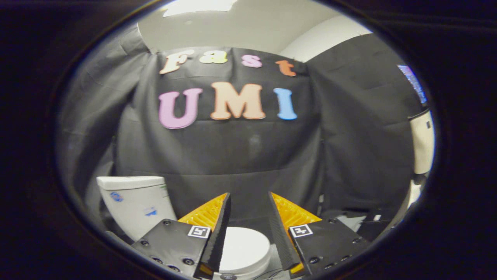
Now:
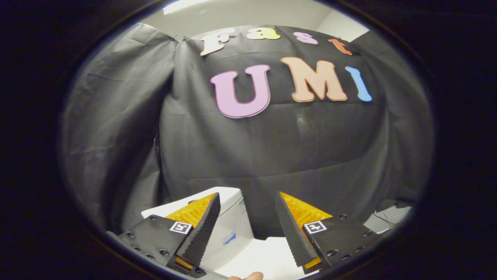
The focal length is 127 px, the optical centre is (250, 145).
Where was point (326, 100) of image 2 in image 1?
[242, 118]
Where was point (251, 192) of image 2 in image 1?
[176, 186]
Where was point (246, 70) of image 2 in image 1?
[184, 92]
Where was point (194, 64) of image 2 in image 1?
[153, 80]
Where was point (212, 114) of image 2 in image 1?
[155, 123]
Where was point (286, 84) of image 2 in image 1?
[211, 105]
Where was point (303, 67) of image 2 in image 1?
[228, 91]
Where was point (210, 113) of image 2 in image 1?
[154, 122]
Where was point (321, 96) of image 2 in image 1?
[237, 115]
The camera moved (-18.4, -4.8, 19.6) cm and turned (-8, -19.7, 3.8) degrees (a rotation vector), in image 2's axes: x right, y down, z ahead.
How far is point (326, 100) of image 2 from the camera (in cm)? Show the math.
Same point in image 1: (242, 118)
Lens distortion: too large to triangulate
Depth by eye ≈ 50.9 cm
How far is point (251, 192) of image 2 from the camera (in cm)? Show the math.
Same point in image 1: (176, 186)
Lens distortion: too large to triangulate
Depth by eye ≈ 57.0 cm
